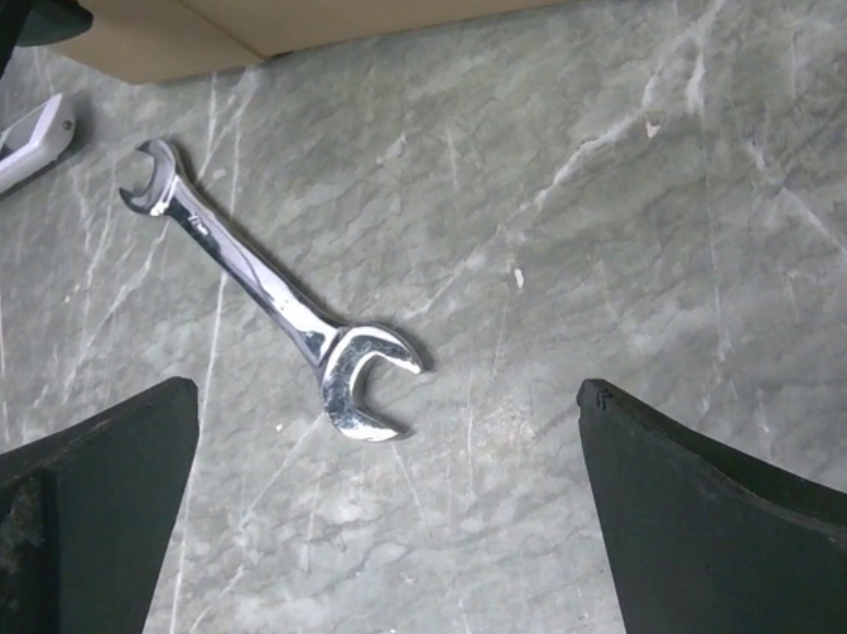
* **the long silver wrench located at (266, 288) along-axis offset from fingertips:** 12 centimetres.
* **end effector lateral offset to the long silver wrench located at (266, 288):** Left by 6 centimetres.
